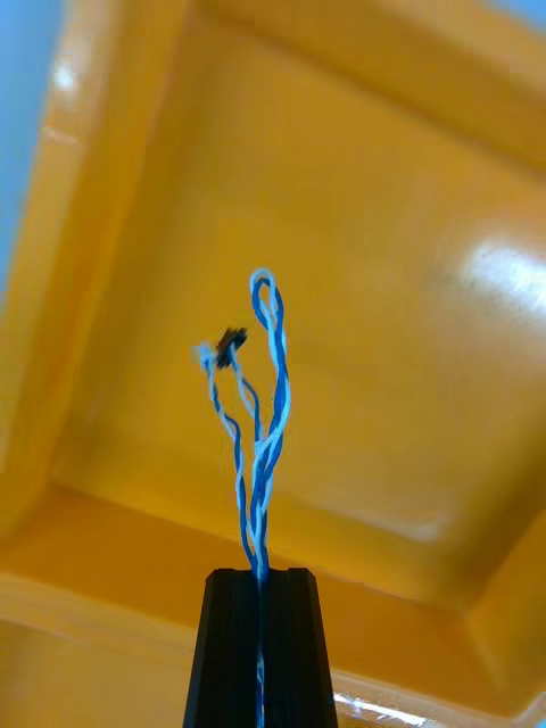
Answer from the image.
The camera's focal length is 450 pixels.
Tell me how far into the scene the surface at (246, 212) sits, measured from the camera.
223 mm

Work out how far the surface at (113, 639) is from the camera's viewpoint.
231 mm

depth of the surface at (367, 406)
259 mm

